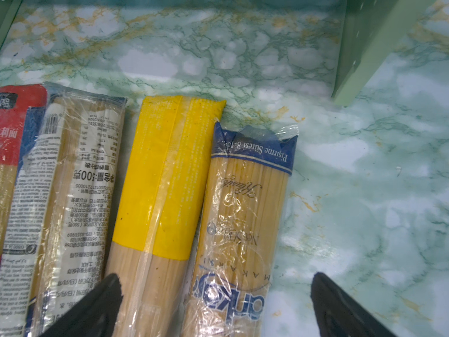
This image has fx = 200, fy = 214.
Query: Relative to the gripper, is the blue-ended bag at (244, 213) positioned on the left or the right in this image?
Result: right
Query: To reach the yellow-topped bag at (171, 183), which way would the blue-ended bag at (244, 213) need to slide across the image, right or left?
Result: left
